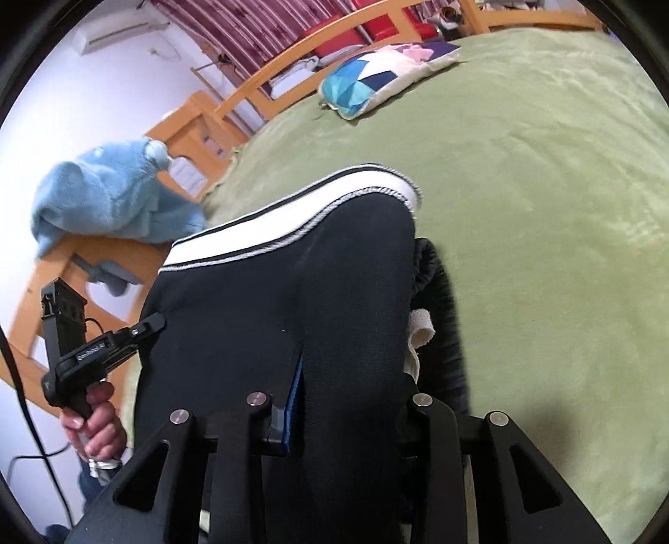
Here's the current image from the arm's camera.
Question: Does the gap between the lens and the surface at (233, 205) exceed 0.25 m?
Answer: yes

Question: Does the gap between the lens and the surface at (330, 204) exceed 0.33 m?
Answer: no

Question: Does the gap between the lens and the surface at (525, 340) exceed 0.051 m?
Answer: yes

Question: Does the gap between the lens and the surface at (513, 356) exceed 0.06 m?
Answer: yes

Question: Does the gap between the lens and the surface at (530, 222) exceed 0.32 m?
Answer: no

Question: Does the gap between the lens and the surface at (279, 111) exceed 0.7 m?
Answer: yes

